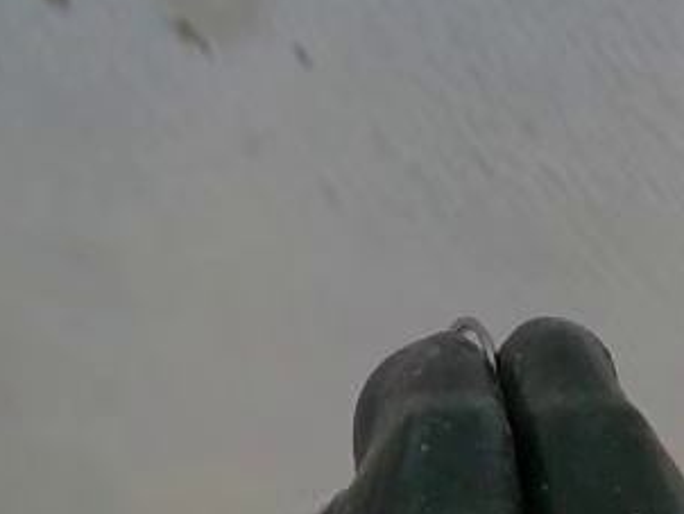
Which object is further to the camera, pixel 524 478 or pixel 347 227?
pixel 347 227

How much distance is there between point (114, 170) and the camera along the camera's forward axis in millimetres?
246

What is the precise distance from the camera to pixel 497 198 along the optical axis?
0.220 m

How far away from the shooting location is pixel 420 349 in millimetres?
94

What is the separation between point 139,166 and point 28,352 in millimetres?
73

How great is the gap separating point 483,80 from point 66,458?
17.4 centimetres

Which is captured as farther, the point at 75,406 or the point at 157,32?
the point at 75,406

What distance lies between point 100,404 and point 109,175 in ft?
0.236

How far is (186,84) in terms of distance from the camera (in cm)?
23.2

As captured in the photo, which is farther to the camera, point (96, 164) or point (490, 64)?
point (96, 164)

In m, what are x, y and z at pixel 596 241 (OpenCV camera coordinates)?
(0.060, -0.004, 0.216)

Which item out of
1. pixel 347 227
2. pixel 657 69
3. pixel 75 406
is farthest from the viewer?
pixel 75 406

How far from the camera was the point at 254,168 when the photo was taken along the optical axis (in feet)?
0.772

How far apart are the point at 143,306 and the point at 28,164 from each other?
0.047 m

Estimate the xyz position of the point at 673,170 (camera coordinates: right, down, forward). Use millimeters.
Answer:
(75, -19, 205)

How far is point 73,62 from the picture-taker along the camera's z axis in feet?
0.780

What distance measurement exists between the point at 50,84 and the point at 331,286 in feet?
0.282

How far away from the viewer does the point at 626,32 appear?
19.8 cm

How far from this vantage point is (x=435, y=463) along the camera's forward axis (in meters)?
0.067

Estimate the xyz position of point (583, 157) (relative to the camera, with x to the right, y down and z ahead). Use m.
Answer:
(0.055, -0.023, 0.210)

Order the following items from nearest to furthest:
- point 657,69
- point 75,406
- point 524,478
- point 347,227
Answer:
point 524,478
point 657,69
point 347,227
point 75,406

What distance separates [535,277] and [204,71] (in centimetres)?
9.4

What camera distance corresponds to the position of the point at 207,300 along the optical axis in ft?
0.831
